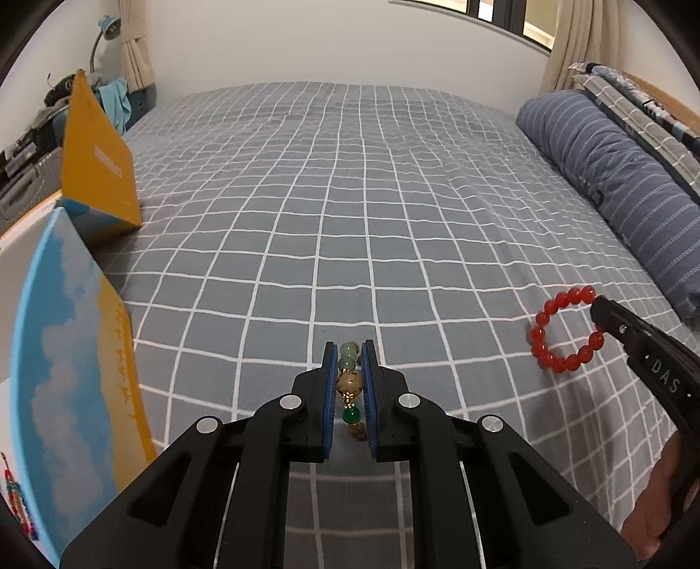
How far is point (464, 159) to point (404, 196), in meters? Number only.
Answer: 0.277
How far is point (517, 274) to point (194, 209), in meters? Number only.
Answer: 0.404
How far is point (153, 303) to point (416, 411), in meters? Number only.
Answer: 0.229
So how far away from us is point (404, 196) in this picture, in meters? Number only.
Answer: 0.349
Along the viewing direction, how far away is point (464, 159), in meters? Number only.
Answer: 0.498
